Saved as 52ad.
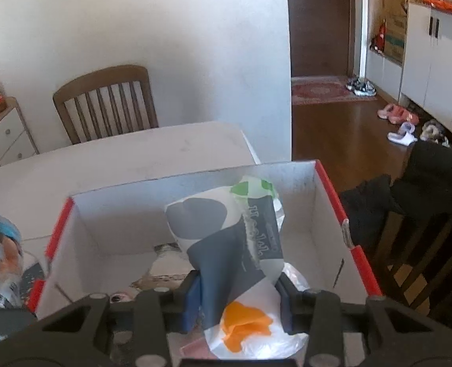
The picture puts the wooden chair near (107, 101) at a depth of 48 inches.
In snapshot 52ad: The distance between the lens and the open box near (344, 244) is 9 inches.
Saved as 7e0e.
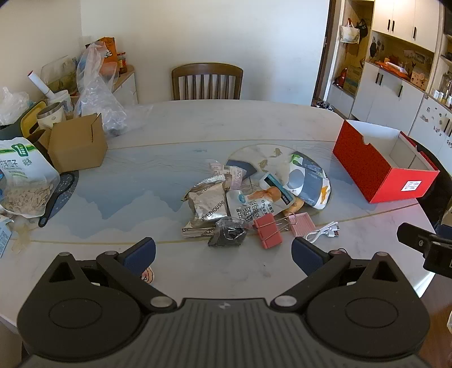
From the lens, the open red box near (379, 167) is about 14 inches away.
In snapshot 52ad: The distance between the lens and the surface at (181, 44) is 44 inches.
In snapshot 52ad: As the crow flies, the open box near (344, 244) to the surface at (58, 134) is 57 inches.
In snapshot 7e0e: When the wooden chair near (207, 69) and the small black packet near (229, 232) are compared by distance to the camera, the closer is the small black packet.
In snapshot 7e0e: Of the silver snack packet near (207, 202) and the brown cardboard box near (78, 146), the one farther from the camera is the brown cardboard box.
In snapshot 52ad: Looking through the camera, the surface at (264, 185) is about 6 inches away.
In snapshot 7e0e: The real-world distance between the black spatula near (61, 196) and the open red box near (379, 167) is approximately 28 inches.
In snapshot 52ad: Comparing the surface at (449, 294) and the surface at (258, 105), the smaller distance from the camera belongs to the surface at (449, 294).
